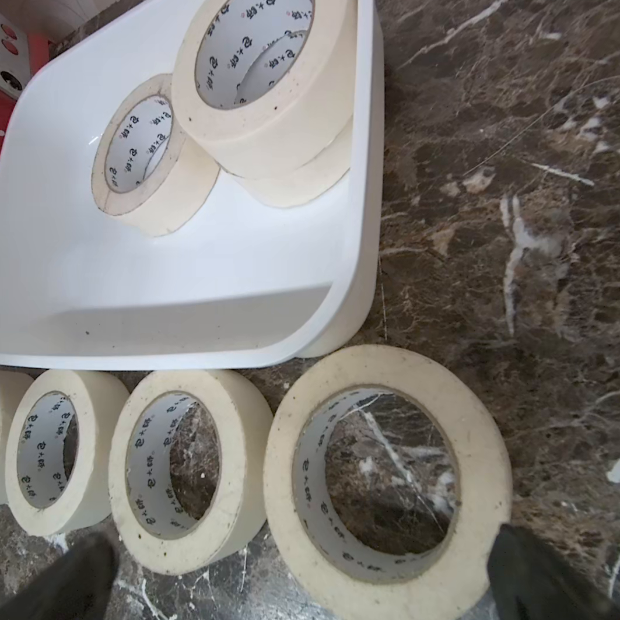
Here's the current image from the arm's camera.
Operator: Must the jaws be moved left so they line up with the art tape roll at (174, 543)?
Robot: yes
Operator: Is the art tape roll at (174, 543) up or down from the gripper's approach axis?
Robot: down
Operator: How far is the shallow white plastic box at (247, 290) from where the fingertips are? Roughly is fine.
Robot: about 20 centimetres
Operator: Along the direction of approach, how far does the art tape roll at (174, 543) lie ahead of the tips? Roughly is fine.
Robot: about 9 centimetres
